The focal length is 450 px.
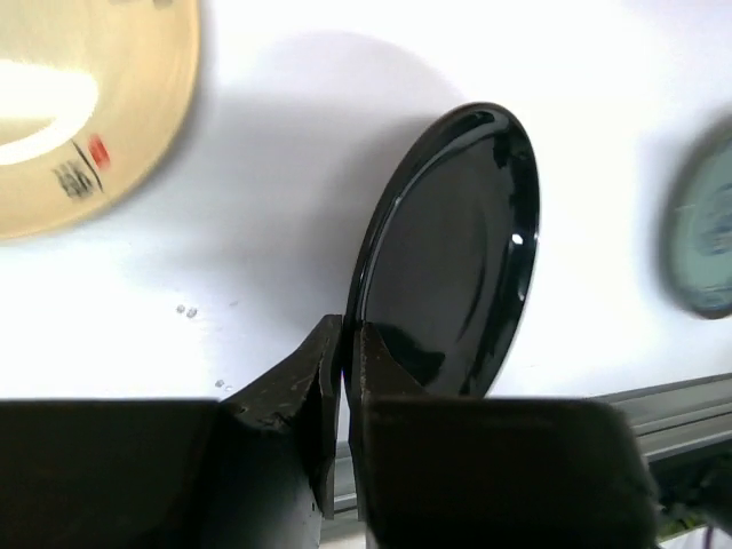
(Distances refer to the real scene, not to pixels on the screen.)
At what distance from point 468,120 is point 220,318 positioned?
14.1 cm

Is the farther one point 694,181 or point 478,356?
point 694,181

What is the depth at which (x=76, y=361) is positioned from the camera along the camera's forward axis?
0.194 meters

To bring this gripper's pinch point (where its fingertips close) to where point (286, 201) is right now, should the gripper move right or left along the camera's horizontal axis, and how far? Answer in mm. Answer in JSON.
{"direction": "left", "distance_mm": 31}

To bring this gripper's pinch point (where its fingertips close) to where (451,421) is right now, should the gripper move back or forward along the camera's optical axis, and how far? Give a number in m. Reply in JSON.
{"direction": "back", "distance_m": 0.116}

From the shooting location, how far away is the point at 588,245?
294 millimetres

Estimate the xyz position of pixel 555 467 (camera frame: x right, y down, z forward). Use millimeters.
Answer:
(13, 13, 31)

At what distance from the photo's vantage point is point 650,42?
0.269m

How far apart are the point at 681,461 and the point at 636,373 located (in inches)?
4.71

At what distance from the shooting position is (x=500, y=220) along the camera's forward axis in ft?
0.702

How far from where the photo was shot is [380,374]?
0.310 feet

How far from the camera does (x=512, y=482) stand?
3.0 centimetres

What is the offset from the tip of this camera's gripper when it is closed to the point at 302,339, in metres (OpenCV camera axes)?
(-0.027, 0.015, 0.083)

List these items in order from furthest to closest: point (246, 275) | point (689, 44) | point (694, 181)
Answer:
1. point (694, 181)
2. point (689, 44)
3. point (246, 275)

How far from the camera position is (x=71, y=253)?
0.182 meters

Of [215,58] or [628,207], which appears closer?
[215,58]

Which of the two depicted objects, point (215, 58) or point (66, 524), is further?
point (215, 58)

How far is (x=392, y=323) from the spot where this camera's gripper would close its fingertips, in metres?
0.037

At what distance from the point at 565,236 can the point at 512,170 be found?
0.329 feet

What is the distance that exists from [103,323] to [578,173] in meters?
0.270

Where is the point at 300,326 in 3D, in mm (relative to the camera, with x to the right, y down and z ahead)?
(-34, 24, 231)

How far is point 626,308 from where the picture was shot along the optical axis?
32.7cm

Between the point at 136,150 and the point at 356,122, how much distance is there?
9.6 centimetres

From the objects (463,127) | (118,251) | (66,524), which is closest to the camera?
(66,524)

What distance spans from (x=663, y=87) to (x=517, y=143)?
16.1cm

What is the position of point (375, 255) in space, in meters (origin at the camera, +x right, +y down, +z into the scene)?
(0.003, -0.007, 0.146)

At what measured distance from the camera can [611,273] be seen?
31.0 centimetres
